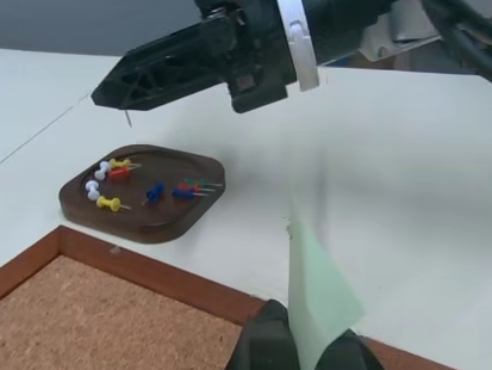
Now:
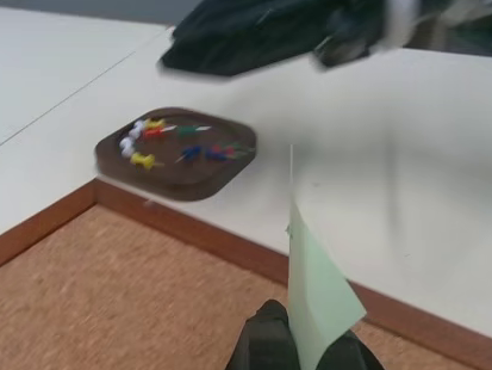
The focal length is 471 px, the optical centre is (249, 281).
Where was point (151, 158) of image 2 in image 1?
[117, 200]
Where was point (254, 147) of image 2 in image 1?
[222, 183]
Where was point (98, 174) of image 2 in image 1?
[63, 221]
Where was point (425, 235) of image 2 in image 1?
[399, 266]
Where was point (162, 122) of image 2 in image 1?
[127, 161]
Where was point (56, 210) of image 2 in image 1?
[19, 264]
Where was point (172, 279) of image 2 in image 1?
[141, 333]
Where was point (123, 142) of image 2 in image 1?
[88, 184]
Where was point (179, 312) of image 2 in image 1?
[149, 368]
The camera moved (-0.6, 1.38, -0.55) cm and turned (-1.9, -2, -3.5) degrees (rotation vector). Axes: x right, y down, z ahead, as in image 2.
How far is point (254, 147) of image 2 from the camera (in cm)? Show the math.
Same point in image 1: (222, 183)
Lens distortion: small
With the camera's turn undone = (222, 183) rotated by (1.9, 2, 3.5) degrees = (245, 166)
Shift in y = 166 - 147 = 19 px
Pixels from centre = 166 - 281 = -115 px
Depth = (focal length * move down - pixels from centre * move ahead) / shift = (471 * 1.38 - (-115) * (-0.55)) / 19 = (649.98 - 63.25) / 19 = 586.73 / 19 = 30.9 cm
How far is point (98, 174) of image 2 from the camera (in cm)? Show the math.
Same point in image 1: (63, 221)
Lens distortion: small
With the camera's turn undone = (63, 221) rotated by (1.9, 2, 3.5) degrees = (85, 195)
Shift in y = 195 - 174 = 21 px
Pixels from centre = 195 - 281 = -86 px
Depth = (focal length * move down - pixels from centre * move ahead) / shift = (471 * 1.38 - (-86) * (-0.55)) / 21 = (649.98 - 47.3) / 21 = 602.68 / 21 = 28.7 cm
